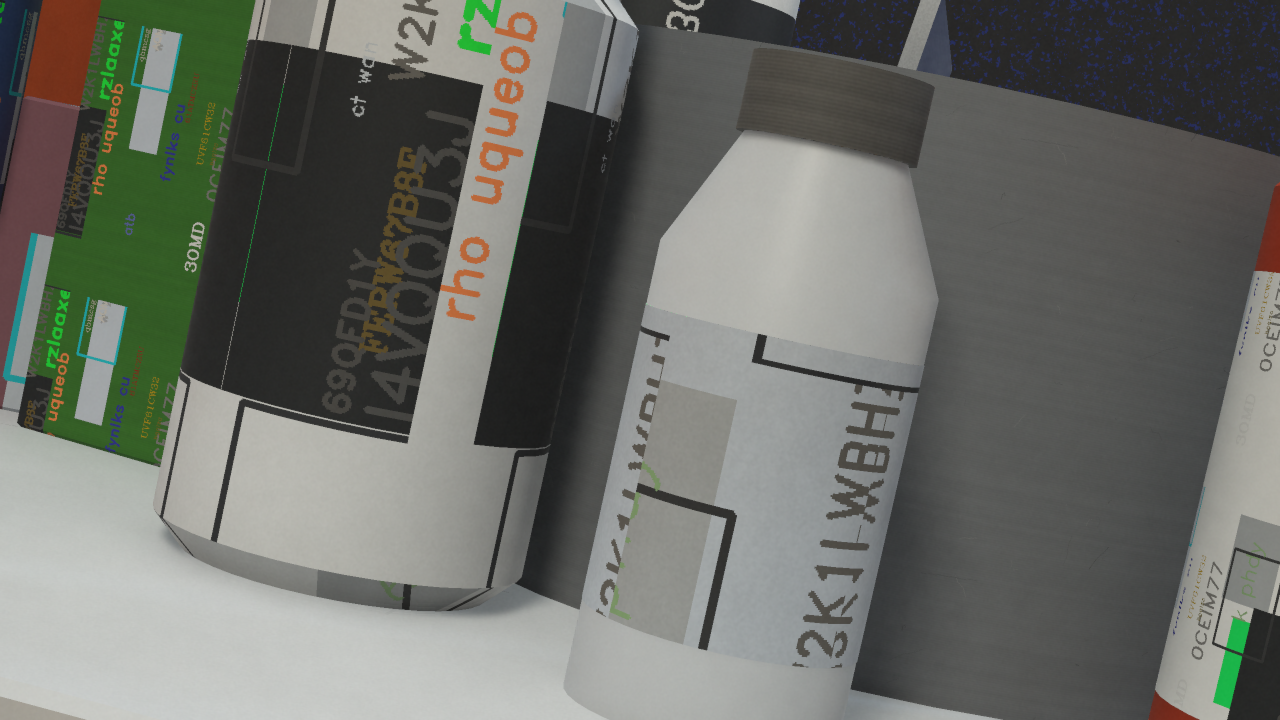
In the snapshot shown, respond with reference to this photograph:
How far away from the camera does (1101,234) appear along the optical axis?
0.391 metres

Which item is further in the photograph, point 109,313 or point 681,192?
point 109,313

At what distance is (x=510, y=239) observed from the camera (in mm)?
373

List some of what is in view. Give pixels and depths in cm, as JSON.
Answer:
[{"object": "bottle", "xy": [766, 411], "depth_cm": 32.3}]

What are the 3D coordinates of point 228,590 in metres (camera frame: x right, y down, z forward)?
(-0.071, 0.040, 0.365)

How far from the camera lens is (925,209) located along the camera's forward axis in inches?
15.34

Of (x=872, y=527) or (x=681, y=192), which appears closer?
(x=872, y=527)

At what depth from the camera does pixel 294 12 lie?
1.221ft

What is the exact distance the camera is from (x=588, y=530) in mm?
417

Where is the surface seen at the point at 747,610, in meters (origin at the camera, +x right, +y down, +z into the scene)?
(0.016, 0.038, 0.325)

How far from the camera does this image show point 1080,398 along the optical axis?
1.293 feet

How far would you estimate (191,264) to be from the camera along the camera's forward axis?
1.557 ft

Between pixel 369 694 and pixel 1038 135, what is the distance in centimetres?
16.2

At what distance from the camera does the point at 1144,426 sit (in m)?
0.399

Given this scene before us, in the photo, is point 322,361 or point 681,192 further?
point 681,192

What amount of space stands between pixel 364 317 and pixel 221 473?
0.039 m

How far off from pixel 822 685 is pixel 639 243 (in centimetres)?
11.3

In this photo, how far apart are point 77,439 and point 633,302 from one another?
5.88 inches
